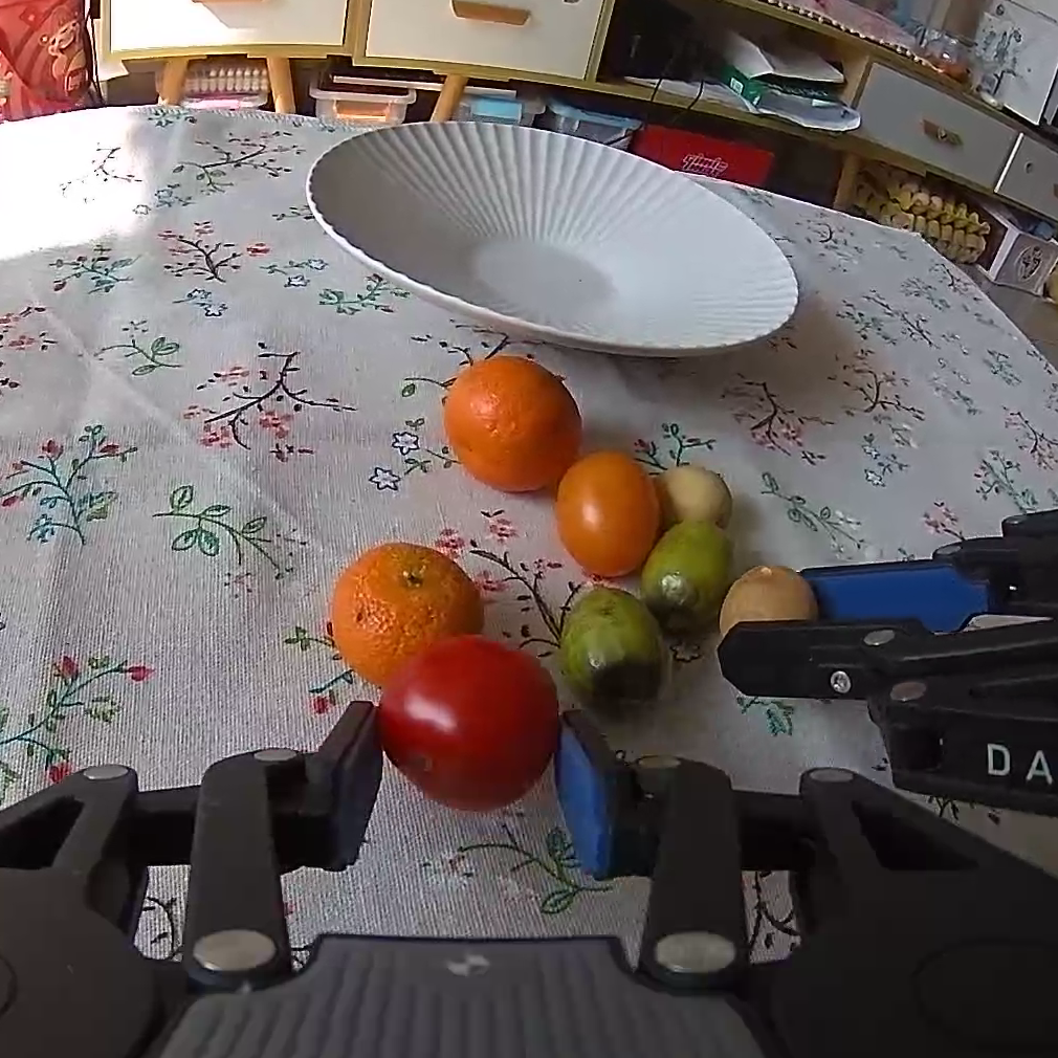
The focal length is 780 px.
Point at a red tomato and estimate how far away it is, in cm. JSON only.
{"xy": [469, 719], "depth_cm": 13.7}
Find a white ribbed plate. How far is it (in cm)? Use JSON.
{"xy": [551, 237], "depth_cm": 35.4}
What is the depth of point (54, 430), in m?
0.226
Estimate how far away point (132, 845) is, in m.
0.085
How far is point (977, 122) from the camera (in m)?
1.196
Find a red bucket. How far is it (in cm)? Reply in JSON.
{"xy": [16, 34], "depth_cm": 83.2}
